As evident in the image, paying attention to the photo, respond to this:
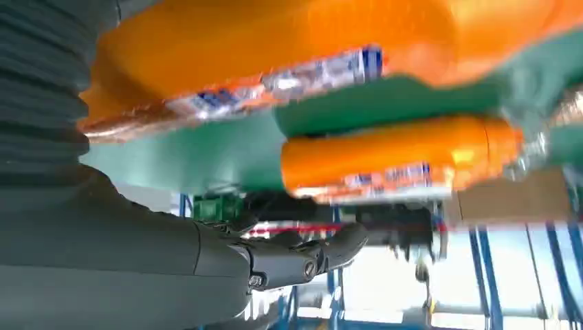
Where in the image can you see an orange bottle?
(275, 42)

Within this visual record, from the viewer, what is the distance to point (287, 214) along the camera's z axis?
956mm
